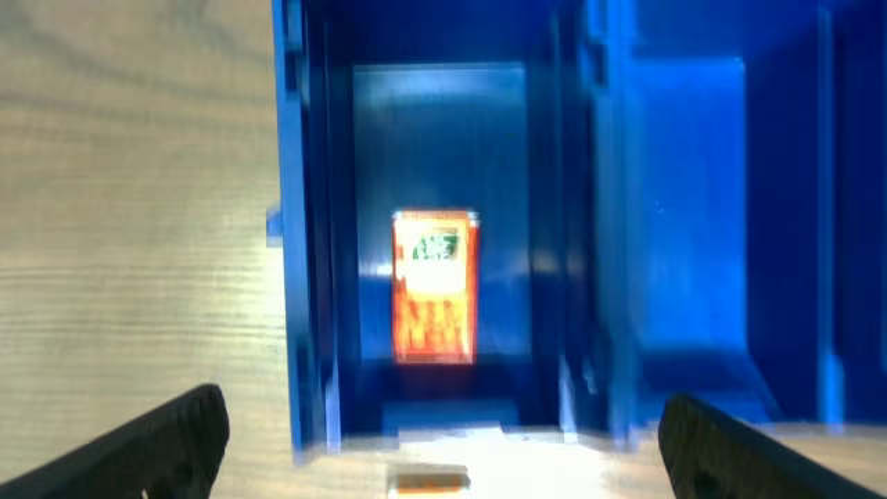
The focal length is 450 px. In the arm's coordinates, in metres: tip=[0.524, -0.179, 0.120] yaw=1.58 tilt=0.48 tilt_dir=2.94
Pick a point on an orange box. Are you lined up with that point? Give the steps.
Orange box: at (433, 286)
Going straight down, the gripper lands at: (426, 346)
Offset right in the picture ≈ 0.002 m
Offset up in the picture ≈ 0.023 m
Picture right, in the arm's axes = (cos(yaw), sin(yaw)) = (cos(1.58), sin(1.58)) = (-0.009, 1.000)
Picture up, in the arm's axes = (-sin(yaw), cos(yaw)) = (-1.000, -0.009)
Move = offset right × picture right + offset up × picture up = 0.002 × (-0.009, 1.000) + 0.023 × (-1.000, -0.009) = (-0.023, 0.002) m
New position = tip + move = (0.524, -0.179) + (-0.023, 0.002) = (0.501, -0.177) m
Distance to move = √((-0.023)² + 0.002²) = 0.023 m
Lined up (within 0.02 m)? 0.023 ≥ 0.02, so no
